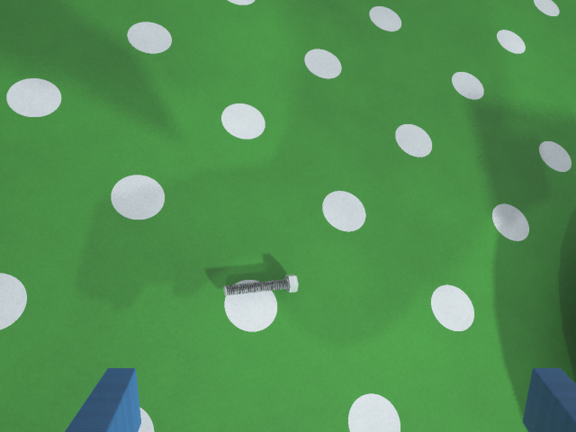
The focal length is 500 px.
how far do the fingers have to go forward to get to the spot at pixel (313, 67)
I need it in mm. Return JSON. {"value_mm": 124}
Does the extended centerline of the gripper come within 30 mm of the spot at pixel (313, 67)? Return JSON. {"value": false}
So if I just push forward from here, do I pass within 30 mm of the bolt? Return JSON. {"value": true}
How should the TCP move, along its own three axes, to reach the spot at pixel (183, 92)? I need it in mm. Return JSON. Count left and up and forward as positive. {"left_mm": 44, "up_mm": 48, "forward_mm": 98}
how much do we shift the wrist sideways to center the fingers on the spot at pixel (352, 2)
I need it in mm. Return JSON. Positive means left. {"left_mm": -21}
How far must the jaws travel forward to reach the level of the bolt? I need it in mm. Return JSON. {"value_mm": 50}
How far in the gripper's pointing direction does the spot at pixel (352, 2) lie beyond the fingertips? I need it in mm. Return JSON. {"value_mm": 159}
